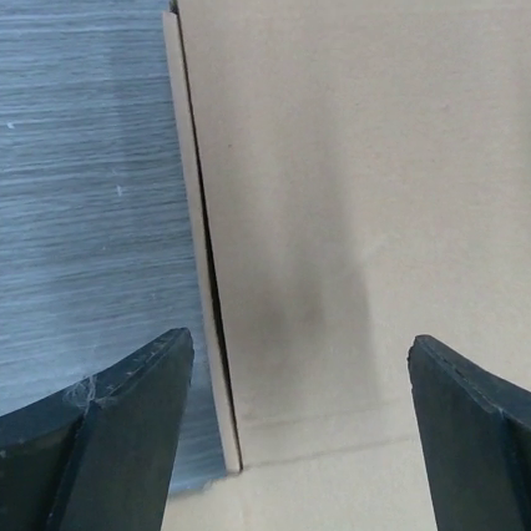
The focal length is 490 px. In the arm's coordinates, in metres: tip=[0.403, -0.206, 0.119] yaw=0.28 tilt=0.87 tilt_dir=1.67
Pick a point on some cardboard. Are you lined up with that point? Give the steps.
Cardboard: pixel (461, 166)
Going straight down, the gripper lands at: (276, 322)
Gap right in the image ≈ 0.076 m
Gap up in the image ≈ 0.062 m
Image right, in the arm's axes = (cos(yaw), sin(yaw)) = (cos(0.28), sin(0.28)) = (0.961, 0.276)
Image up, in the arm's axes = (-sin(yaw), cos(yaw)) = (-0.276, 0.961)
Move = gap right × image right + gap up × image up = 0.076 × (0.961, 0.276) + 0.062 × (-0.276, 0.961) = (0.056, 0.081) m
Target = tip + move = (0.403, -0.206) + (0.056, 0.081) = (0.459, -0.125) m
Distance to move = √(0.056² + 0.081²) = 0.098 m
Lined up (within 0.02 m)? 0.098 ≥ 0.02, so no
